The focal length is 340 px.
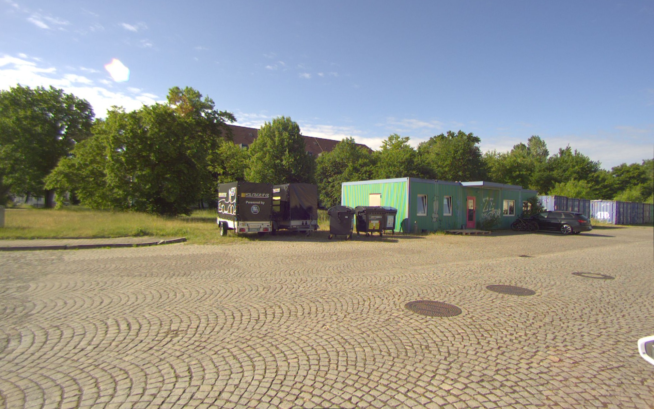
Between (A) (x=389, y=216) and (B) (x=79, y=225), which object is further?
(A) (x=389, y=216)

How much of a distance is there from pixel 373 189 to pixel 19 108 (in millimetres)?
50663

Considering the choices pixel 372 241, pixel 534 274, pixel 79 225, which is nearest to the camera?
pixel 534 274

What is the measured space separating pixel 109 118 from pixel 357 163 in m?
42.3

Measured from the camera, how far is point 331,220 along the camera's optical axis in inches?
569

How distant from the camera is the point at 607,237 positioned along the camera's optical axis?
17976mm

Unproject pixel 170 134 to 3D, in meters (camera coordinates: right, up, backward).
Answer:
(-13.89, 6.06, -29.31)

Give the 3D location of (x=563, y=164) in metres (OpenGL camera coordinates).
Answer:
(48.35, 8.40, -69.14)

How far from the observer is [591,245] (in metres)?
14.1

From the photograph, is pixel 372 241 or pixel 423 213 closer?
pixel 372 241

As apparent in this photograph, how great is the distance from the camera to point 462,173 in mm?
53998

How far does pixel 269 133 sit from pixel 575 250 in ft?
124

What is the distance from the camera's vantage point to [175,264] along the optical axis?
8002 millimetres

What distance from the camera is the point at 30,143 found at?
4386 cm

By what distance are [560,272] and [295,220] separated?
10610mm

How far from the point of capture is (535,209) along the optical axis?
25.9m

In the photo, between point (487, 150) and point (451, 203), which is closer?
point (451, 203)

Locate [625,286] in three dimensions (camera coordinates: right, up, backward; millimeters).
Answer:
(5661, -1464, -6423)

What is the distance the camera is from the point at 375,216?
16379 millimetres

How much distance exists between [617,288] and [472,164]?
54.4m

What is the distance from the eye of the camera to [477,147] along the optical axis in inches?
2313

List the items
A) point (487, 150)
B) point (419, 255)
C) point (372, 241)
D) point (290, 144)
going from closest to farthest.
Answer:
point (419, 255) → point (372, 241) → point (290, 144) → point (487, 150)

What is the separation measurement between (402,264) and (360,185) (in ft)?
42.9
